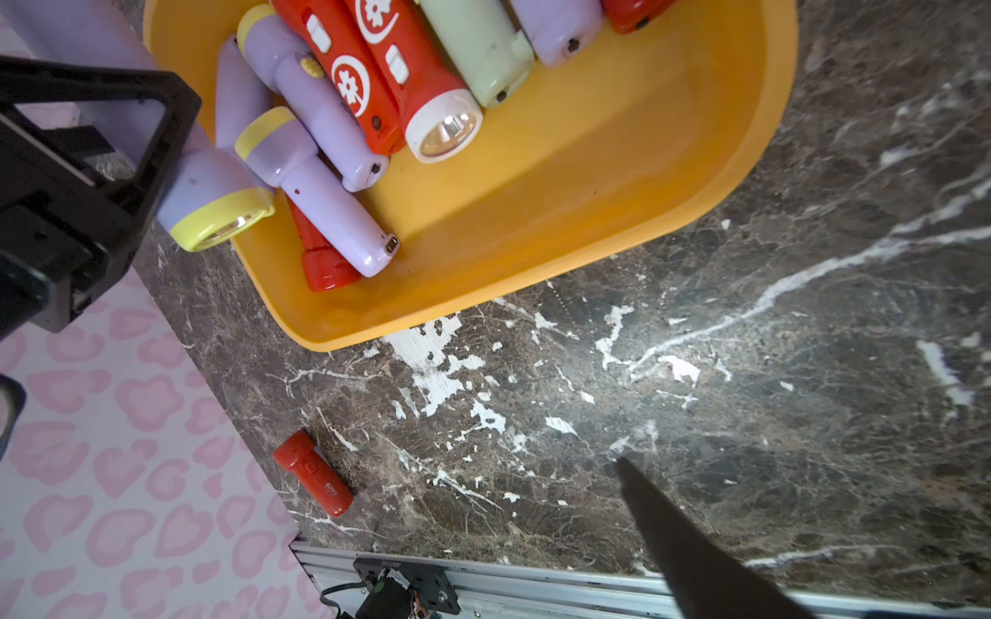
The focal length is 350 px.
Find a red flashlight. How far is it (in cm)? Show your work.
Position in the image: (313, 474)
Opposite edges: (286, 440), (342, 513)
Apparent size = sqrt((342 - 286)^2 + (513 - 440)^2) = 92 px
Physical size ≈ 11.2 cm
Depth = focal length * physical size / apparent size = 350 * 11.2 / 92 = 42.6 cm
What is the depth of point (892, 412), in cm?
18.0
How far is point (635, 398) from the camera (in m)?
0.237
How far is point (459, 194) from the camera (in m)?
0.247
